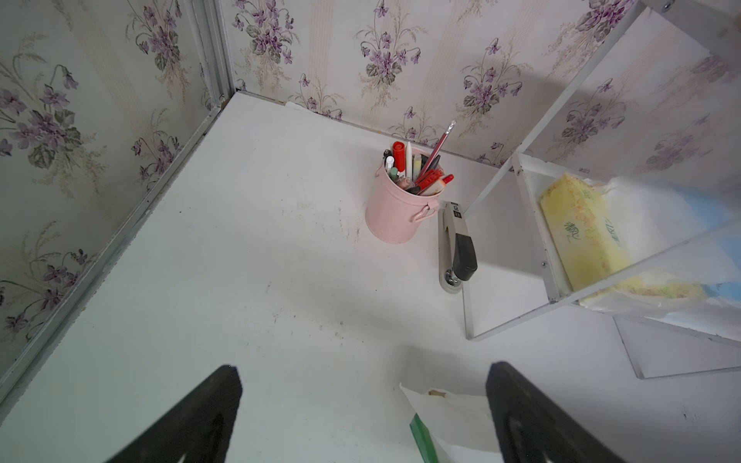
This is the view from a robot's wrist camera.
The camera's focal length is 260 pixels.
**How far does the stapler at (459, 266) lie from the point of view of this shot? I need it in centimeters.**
37.2 centimeters

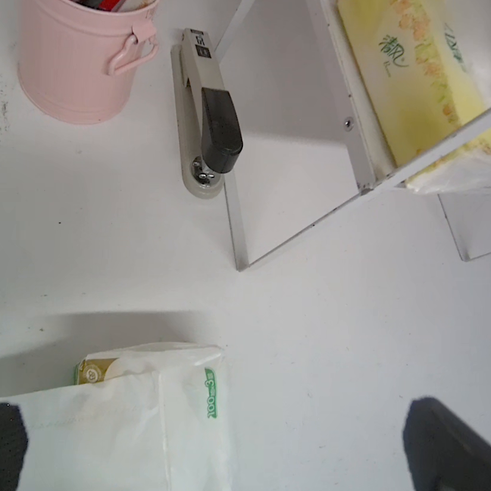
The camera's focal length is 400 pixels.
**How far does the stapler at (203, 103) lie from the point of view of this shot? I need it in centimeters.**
32.6 centimeters

